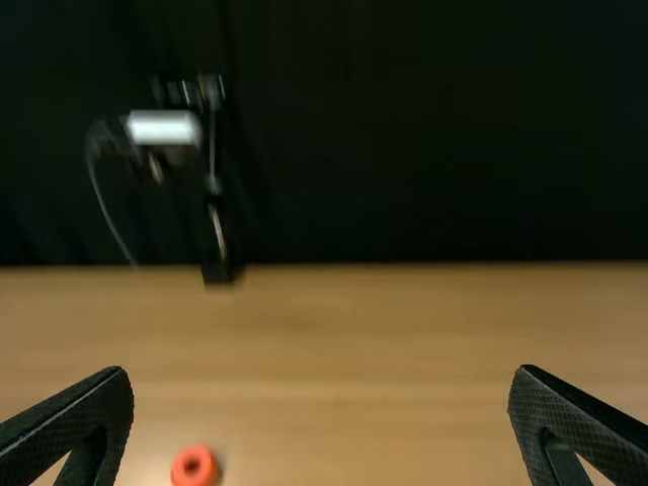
Operator: What is the distance between the camera and the surface at (612,123) in millimetres? Digits only.
Robot: 567
Operator: Distance of the surface at (601,39) from the lens in millimetres? Digits only.
Robot: 516
Operator: Range to the surface at (407,134) in millimetres? Digits only.
Robot: 614
Operator: what is the distance from camera to the surface at (455,321) minus the distance to the surface at (58,406)
Report lengths in millimetres. Digits only.
Robot: 456
Operator: Give me the range from the camera to the surface at (357,144). Report lengths in millimetres. Digits only.
Robot: 634
Operator: Work out how far the surface at (246,341) is from the camera's viewpoint. Report lengths in millimetres. Digits only.
Robot: 525
